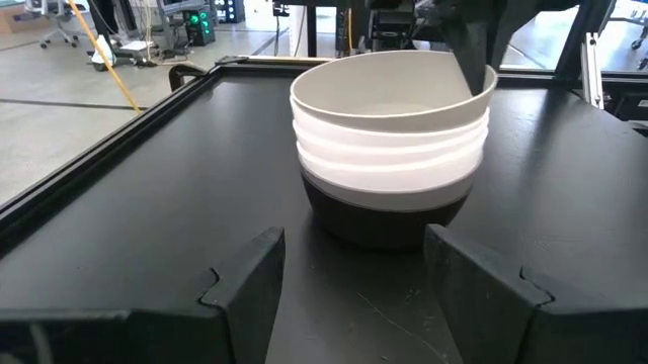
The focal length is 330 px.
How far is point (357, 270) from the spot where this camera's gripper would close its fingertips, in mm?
172

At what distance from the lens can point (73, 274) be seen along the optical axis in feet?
0.877

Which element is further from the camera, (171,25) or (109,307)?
(171,25)

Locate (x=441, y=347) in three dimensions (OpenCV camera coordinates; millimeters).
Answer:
(77, 109, 218)

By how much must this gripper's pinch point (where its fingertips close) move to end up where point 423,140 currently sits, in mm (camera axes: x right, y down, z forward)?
(50, -47, 92)

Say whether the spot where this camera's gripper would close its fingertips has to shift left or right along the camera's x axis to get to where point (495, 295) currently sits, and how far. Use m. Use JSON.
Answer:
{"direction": "right", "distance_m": 0.026}

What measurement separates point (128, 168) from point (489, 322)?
0.438 meters

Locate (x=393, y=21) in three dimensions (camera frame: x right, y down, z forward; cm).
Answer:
(14.2, -34.9, 69.4)

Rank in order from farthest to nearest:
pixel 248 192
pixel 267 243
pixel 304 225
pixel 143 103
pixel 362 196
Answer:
pixel 143 103 → pixel 248 192 → pixel 304 225 → pixel 362 196 → pixel 267 243

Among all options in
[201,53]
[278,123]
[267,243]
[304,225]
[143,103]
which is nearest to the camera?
[267,243]

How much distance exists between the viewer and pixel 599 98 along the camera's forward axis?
0.579 meters

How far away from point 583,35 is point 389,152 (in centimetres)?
65.0

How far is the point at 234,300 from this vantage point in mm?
63

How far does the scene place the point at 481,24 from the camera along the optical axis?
25.2 cm

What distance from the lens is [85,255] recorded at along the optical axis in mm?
285

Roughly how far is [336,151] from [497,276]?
16.2 centimetres

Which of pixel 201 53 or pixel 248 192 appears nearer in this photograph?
pixel 248 192

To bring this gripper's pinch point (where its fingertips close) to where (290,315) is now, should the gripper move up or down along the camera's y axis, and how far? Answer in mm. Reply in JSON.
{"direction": "down", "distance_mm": 77}

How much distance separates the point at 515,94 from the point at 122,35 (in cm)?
522.8

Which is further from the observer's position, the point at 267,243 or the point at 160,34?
the point at 160,34

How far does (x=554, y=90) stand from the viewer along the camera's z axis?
0.643 metres

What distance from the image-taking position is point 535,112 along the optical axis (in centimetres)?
55.1

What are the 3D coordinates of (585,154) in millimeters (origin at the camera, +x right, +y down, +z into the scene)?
(346, -41, 432)

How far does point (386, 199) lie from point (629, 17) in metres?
5.478

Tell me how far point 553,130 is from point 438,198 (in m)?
0.379

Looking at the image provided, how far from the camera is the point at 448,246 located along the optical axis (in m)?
0.089

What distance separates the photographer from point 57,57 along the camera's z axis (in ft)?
14.458
